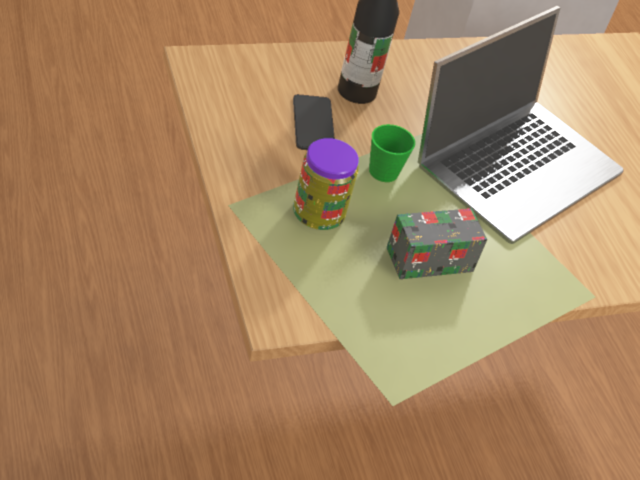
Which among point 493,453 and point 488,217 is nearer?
point 488,217

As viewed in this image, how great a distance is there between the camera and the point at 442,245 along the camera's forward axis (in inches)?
62.03

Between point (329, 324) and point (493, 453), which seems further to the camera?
point (493, 453)

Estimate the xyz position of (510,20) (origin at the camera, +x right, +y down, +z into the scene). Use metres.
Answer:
(0.503, -0.580, 2.695)

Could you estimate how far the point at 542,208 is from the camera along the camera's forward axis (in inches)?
69.66

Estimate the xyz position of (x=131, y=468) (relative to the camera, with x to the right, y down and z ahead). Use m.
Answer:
(-0.374, 0.453, 2.023)

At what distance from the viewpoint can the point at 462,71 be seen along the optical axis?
1.728 m

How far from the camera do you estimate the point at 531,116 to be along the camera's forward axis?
76.41 inches

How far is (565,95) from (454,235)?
1.945 ft

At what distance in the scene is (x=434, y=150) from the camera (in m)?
1.801

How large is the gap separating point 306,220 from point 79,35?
1542mm

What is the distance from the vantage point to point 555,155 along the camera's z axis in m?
1.873

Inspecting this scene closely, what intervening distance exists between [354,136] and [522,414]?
0.829 meters

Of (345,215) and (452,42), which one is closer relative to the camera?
(345,215)

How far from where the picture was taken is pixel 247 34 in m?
3.062

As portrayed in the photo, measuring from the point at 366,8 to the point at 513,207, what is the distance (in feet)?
1.401

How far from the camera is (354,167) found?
1.580m

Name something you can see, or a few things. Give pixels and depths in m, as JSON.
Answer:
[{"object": "cup", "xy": [389, 151], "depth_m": 1.781}, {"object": "laptop", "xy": [506, 134], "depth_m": 1.890}]
